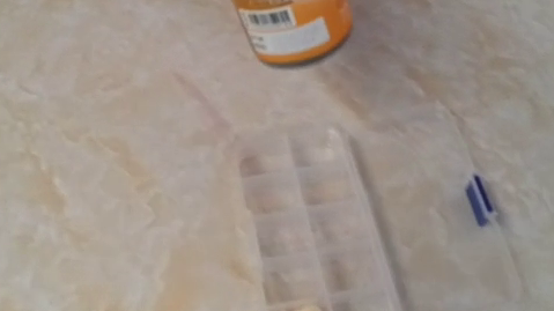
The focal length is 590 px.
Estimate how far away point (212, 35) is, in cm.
42.2
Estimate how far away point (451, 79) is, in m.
0.387
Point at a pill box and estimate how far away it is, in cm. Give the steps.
Position in the image: (376, 219)
Endpoints: (258, 249), (490, 203)
Size in the image = √((490 - 258)² + (249 - 203)²) = 237 px
Actual size ≈ 13.4 cm
Depth = focal length × actual size / size in the image = 590 × 13.4 / 237 = 33.4 cm
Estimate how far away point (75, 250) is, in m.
0.330
